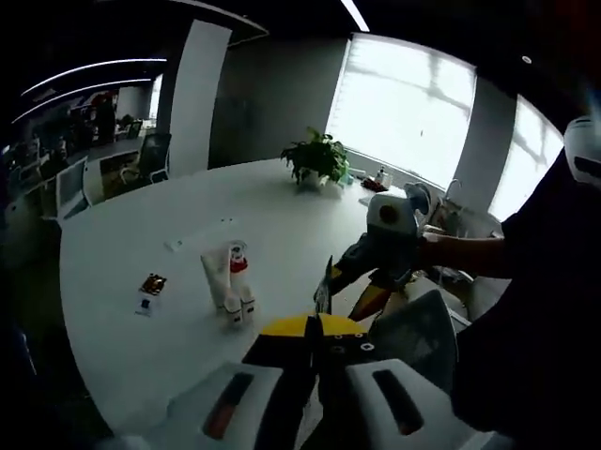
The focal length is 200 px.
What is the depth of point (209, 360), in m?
0.286
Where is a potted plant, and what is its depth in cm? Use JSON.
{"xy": [317, 159], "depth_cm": 105.3}
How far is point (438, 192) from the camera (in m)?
2.008
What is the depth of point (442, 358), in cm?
22.6
